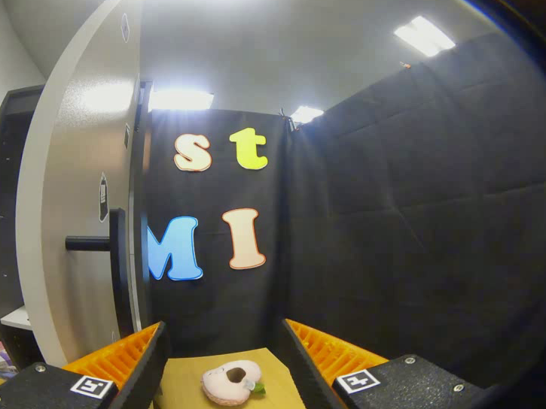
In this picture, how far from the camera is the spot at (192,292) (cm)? 86 cm
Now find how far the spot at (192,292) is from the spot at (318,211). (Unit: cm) 65 cm
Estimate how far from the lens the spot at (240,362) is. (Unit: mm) 544 mm
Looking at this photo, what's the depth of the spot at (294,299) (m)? 0.98 m
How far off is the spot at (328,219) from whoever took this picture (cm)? 98 cm
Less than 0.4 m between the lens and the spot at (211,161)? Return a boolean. False
